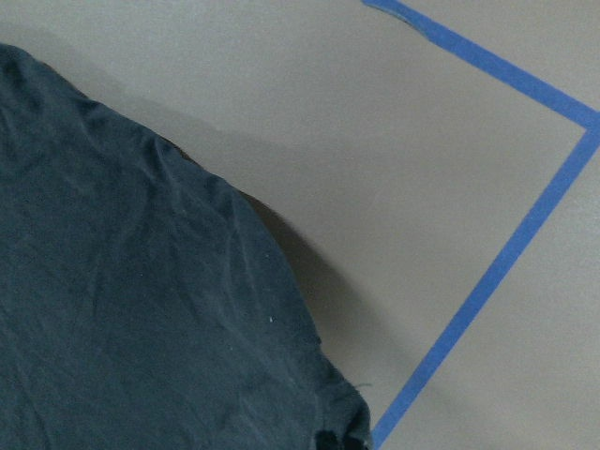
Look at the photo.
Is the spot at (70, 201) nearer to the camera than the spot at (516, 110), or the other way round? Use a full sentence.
When the spot at (516, 110) and the spot at (70, 201) are compared by distance to the camera, the closer is the spot at (516, 110).

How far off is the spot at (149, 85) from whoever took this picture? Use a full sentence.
The estimated depth of the spot at (149, 85) from the camera is 27.0 cm.

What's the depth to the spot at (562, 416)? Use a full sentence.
Relative to the camera, the spot at (562, 416) sits at a depth of 25.0 cm.

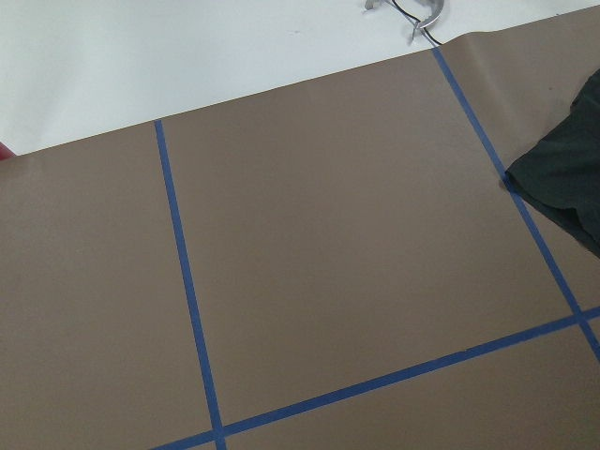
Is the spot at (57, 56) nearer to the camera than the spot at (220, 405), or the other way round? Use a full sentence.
When the spot at (220, 405) and the spot at (57, 56) are compared by distance to the camera, the closer is the spot at (220, 405).

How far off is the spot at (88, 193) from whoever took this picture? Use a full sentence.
The estimated depth of the spot at (88, 193) from the camera is 55.3 cm.

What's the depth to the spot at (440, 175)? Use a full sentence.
Relative to the camera, the spot at (440, 175) sits at a depth of 54.4 cm.

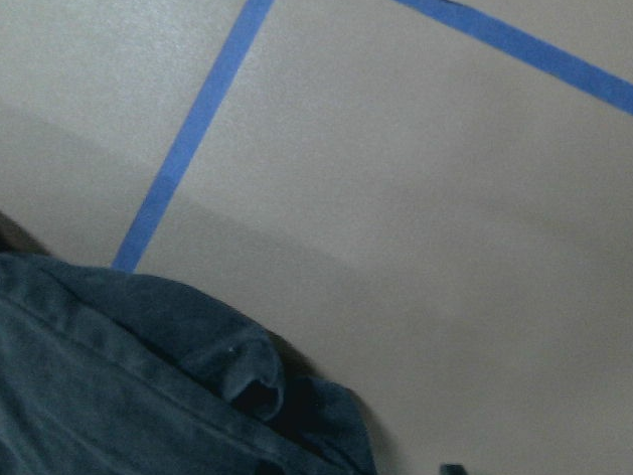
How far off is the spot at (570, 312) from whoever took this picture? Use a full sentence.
The estimated depth of the spot at (570, 312) from the camera is 17.0 cm.

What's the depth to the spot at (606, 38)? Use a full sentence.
Relative to the camera, the spot at (606, 38) sits at a depth of 16.9 cm.

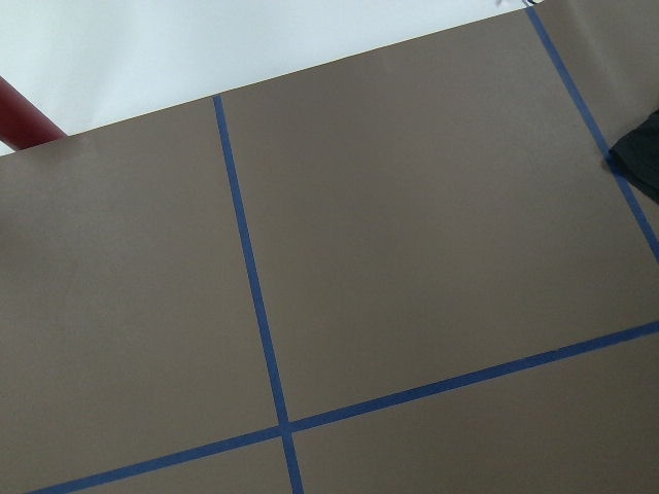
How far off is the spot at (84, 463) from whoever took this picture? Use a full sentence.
The estimated depth of the spot at (84, 463) from the camera is 46.8 cm.

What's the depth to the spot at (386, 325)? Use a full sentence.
Relative to the camera, the spot at (386, 325) sits at a depth of 48.2 cm.

